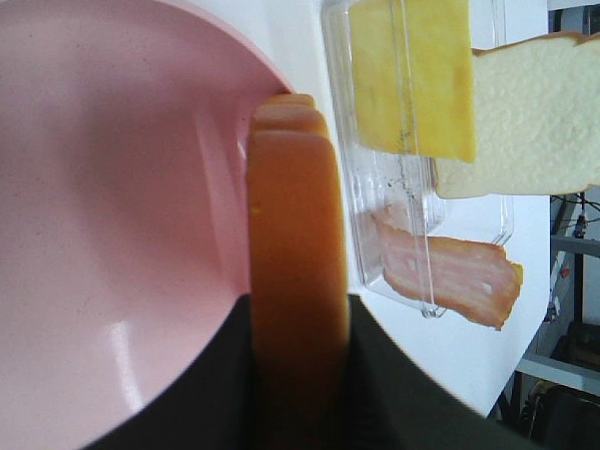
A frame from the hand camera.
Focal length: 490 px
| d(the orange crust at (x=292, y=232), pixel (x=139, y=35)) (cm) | 11.4 |
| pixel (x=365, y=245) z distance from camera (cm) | 31.3 |
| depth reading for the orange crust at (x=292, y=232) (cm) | 9.2 |
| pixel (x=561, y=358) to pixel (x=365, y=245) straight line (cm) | 386.4 |
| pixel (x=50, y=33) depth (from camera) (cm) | 14.7 |
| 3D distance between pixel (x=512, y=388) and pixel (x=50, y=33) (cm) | 300.9 |
